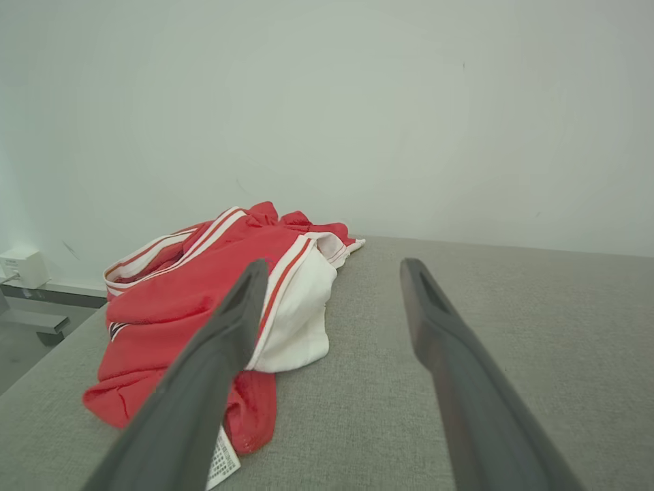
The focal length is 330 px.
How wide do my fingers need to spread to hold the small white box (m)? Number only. 0.097
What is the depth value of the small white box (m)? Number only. 0.781
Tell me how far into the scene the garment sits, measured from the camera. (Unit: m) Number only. 0.232
